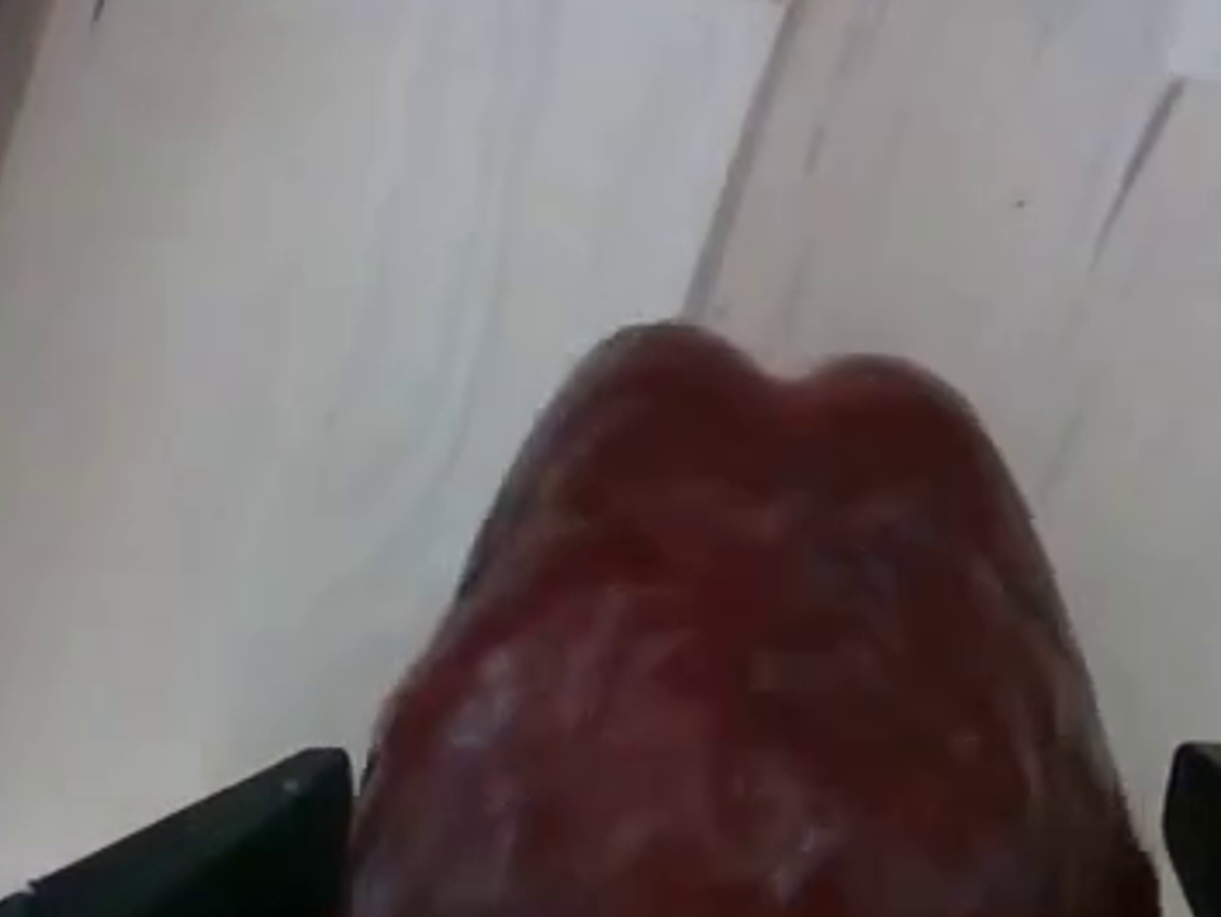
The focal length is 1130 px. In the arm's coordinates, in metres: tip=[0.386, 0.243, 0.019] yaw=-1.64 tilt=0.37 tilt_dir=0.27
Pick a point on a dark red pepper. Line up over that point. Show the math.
Dark red pepper: pixel (741, 797)
Going straight down, the gripper lands at: (782, 794)
Error right in the picture ≈ -0.001 m
Error up in the picture ≈ 0.007 m
Picture right, in the arm's axes = (cos(yaw), sin(yaw)) = (cos(-1.64), sin(-1.64)) = (-0.069, -0.998)
Picture up, in the arm's axes = (-sin(yaw), cos(yaw)) = (0.998, -0.069)
Move = error right · picture right + error up · picture up = -0.001 · (-0.069, -0.998) + 0.007 · (0.998, -0.069) = (0.007, 0.001) m
New position = tip + move = (0.386, 0.243) + (0.007, 0.001) = (0.393, 0.244) m
Length of the move = √(0.007² + 0.001²) = 0.007 m
Lined up already (within 0.02 m)? 0.007 < 0.02, so yes
